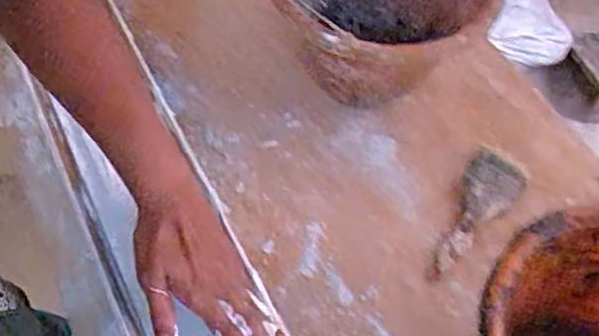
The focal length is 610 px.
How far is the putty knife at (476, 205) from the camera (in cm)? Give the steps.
Edges: (499, 152), (435, 280)
Physical size across the view: about 15.3 cm
Size in the image = sqrt((499 - 435)^2 + (280 - 152)^2) = 143 px
Distance = focal length * physical size / size in the image = 610 * 15.3 / 143 = 65.3 cm
